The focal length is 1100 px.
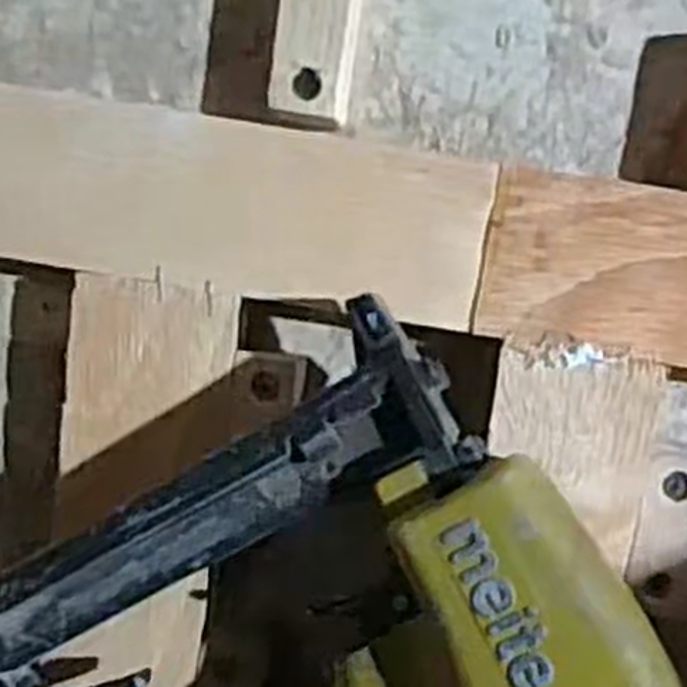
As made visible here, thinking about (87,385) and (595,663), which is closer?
(595,663)

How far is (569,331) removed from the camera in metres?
0.332

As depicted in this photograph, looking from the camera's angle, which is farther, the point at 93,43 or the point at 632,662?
the point at 93,43

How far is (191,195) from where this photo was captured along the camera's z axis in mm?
353

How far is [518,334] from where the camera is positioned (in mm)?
334

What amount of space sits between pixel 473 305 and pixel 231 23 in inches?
4.61

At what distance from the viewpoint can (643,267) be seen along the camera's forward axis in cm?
33.0

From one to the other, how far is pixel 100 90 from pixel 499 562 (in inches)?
7.80

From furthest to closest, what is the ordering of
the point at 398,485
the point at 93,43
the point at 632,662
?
the point at 93,43
the point at 398,485
the point at 632,662

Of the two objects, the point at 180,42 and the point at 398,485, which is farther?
the point at 180,42

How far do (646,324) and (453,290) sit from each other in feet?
0.194

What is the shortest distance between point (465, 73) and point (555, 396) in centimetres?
10.5

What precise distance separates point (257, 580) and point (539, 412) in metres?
0.109

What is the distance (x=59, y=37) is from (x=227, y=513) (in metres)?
0.161

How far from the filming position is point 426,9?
0.354 m

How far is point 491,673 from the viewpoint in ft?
0.915

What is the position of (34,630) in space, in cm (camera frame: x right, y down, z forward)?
(-9.4, 8.8, 33.4)

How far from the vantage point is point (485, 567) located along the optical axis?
0.281 meters

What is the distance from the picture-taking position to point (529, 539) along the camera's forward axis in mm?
281

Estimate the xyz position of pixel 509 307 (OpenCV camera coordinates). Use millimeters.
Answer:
(51, -11, 334)

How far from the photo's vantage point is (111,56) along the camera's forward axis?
0.366 m

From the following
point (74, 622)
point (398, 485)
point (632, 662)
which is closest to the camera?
point (632, 662)

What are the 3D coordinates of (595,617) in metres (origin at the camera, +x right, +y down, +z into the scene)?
(0.066, 0.071, 0.277)
